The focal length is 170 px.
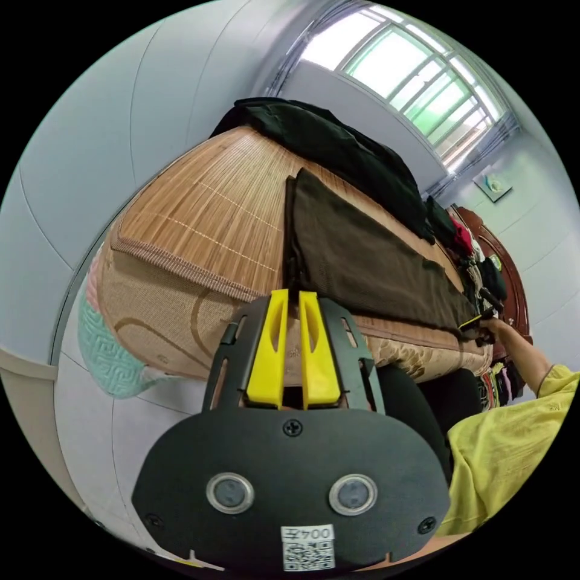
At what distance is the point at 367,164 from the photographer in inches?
21.64

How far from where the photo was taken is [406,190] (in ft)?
2.238

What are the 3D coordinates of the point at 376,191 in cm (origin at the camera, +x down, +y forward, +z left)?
(-47.2, 63.3, -38.9)

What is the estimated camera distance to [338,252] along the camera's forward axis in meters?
0.318

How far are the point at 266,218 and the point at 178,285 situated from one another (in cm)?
17.6

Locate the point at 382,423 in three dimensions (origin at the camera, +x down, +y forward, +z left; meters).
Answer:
(0.045, 0.045, -0.032)

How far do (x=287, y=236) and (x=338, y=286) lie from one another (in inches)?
4.72

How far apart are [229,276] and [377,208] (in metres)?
0.712

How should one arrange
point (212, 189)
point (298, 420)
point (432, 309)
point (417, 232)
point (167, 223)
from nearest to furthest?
point (298, 420)
point (167, 223)
point (212, 189)
point (432, 309)
point (417, 232)

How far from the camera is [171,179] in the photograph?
182mm

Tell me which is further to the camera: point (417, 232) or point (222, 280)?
point (417, 232)

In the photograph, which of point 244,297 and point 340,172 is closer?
point 244,297

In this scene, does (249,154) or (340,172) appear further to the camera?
(340,172)

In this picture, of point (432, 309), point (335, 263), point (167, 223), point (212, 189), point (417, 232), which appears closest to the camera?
point (167, 223)

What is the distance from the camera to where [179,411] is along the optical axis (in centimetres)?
58.5

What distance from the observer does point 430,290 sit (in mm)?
505

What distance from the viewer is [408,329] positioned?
1.167 feet

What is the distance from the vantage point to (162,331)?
0.656 ft

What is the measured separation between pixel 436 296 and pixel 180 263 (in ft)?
2.517

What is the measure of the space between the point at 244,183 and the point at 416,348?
0.541 metres

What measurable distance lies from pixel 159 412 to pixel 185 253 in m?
0.854

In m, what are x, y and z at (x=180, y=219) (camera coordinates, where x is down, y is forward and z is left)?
(-0.094, 0.174, 0.139)

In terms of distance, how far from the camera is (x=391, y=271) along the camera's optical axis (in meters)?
0.399
